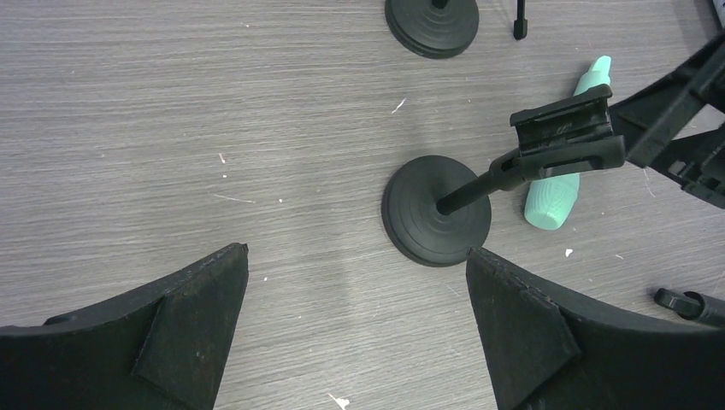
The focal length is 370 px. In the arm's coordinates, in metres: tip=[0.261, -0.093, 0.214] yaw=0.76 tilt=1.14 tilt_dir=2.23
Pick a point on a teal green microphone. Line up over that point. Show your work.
Teal green microphone: pixel (552, 191)
Where the gripper would land: (314, 282)
Gap right in the image ~ 0.224 m
Gap up in the image ~ 0.085 m
Image right, in the arm's axes = (cos(yaw), sin(yaw)) = (cos(0.76), sin(0.76)) = (0.725, 0.689)
Image up, in the arm's axes = (-sin(yaw), cos(yaw)) = (-0.689, 0.725)
Move = gap right * image right + gap up * image up = 0.224 * (0.725, 0.689) + 0.085 * (-0.689, 0.725) = (0.104, 0.216) m
Target = tip + move = (0.261, -0.093) + (0.104, 0.216) = (0.365, 0.123) m
Length of the move = sqrt(0.104**2 + 0.216**2) = 0.240 m
Lined up to begin with (within 0.02 m)? 0.240 >= 0.02, so no
